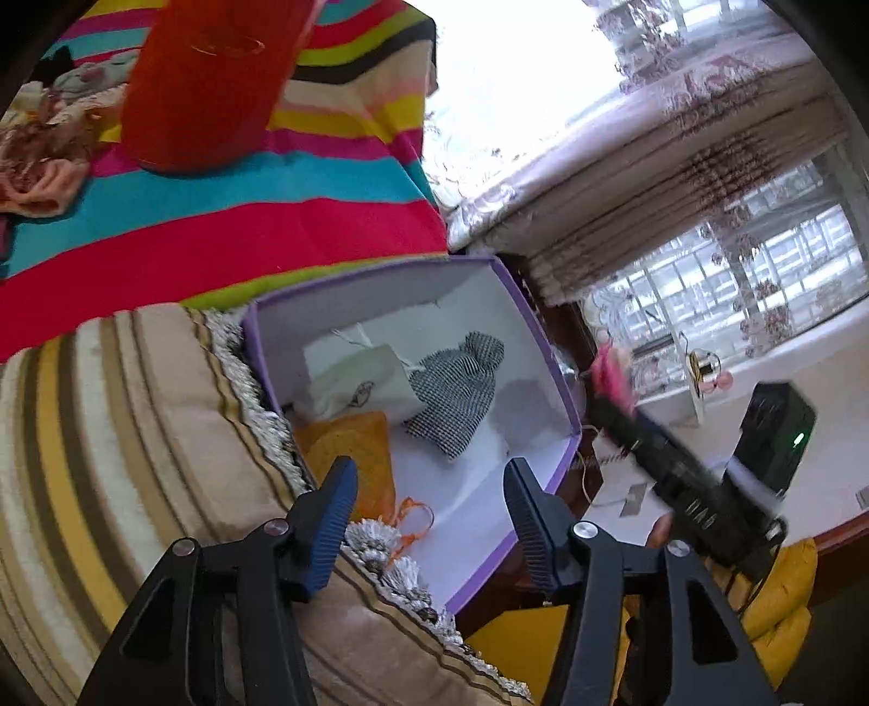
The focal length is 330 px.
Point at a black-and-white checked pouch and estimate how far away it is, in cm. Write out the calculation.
Position in the image: (454, 385)
Edge pixels: (423, 438), (483, 333)
Size in pixels = √((483 − 423)² + (438 − 333)²) = 121 px
Actual size ≈ 14.3 cm
Depth = focal length × actual size / size in pixels = 330 × 14.3 / 121 = 39.0 cm
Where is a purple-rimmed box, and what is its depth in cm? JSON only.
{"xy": [481, 292], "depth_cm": 40.6}
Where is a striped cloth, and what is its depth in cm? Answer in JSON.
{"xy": [336, 192], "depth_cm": 26.0}
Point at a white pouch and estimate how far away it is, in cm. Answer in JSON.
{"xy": [369, 380], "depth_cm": 32.3}
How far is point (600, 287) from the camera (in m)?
1.588
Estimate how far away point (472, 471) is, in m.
0.394
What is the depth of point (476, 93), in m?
0.703
